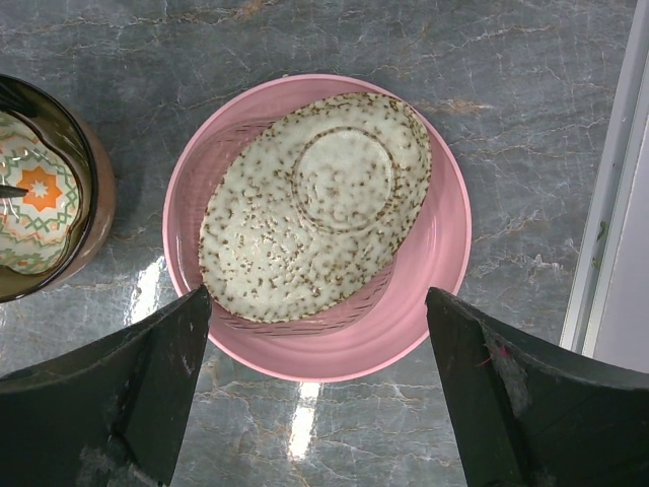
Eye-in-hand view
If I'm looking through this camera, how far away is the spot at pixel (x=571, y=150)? Approximately 28.1 cm
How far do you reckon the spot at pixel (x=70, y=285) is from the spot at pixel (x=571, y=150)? Approximately 37.4 cm
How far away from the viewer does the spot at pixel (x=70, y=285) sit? Approximately 28.6 cm
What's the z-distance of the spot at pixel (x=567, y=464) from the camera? Approximately 6.7 cm
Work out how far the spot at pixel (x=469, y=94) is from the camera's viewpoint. Approximately 28.0 cm
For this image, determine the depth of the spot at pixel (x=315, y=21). Approximately 28.0 cm
